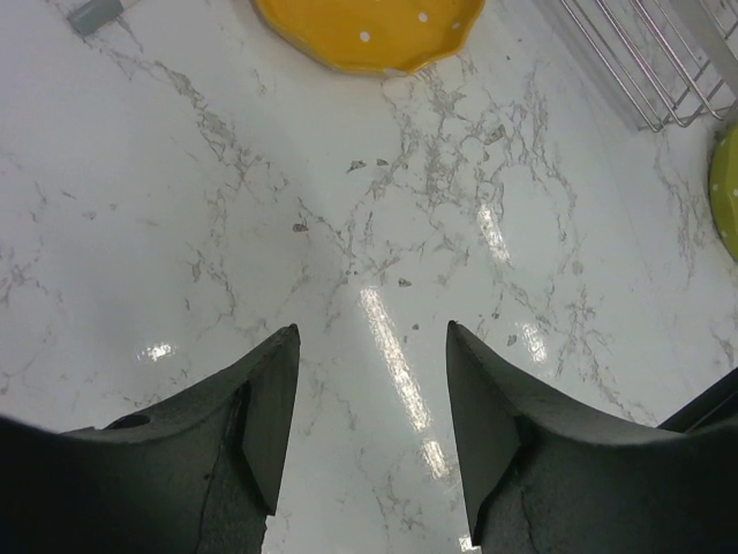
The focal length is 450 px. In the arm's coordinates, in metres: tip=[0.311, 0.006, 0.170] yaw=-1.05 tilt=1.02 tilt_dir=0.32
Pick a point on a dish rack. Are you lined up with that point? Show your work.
Dish rack: pixel (667, 51)
Spot straight below the gripper: (297, 331)
Offset right in the image ≈ 0.329 m
Offset up in the image ≈ 0.254 m
Image right, in the arm's axes = (cos(yaw), sin(yaw)) = (cos(-1.05), sin(-1.05)) = (0.498, -0.867)
Image up, in the arm's axes = (-sin(yaw), cos(yaw)) = (0.867, 0.498)
Move = offset right × image right + offset up × image up = 0.329 × (0.498, -0.867) + 0.254 × (0.867, 0.498) = (0.384, -0.159) m
Goal = tip + move = (0.311, 0.006) + (0.384, -0.159) = (0.695, -0.153) m
Distance to move = √(0.384² + (-0.159)²) = 0.416 m
Lined up (within 0.02 m)? 0.416 ≥ 0.02, so no
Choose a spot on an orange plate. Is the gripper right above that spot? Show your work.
Orange plate: pixel (388, 37)
Spot straight below the gripper: (297, 331)
Offset right in the image ≈ 0.059 m
Offset up in the image ≈ 0.214 m
Image right, in the arm's axes = (cos(yaw), sin(yaw)) = (cos(-1.05), sin(-1.05)) = (0.498, -0.867)
Image up, in the arm's axes = (-sin(yaw), cos(yaw)) = (0.867, 0.498)
Move = offset right × image right + offset up × image up = 0.059 × (0.498, -0.867) + 0.214 × (0.867, 0.498) = (0.215, 0.055) m
Goal = tip + move = (0.311, 0.006) + (0.215, 0.055) = (0.526, 0.061) m
Distance to move = √(0.215² + 0.055²) = 0.222 m
Lined up (within 0.02 m)? 0.222 ≥ 0.02, so no
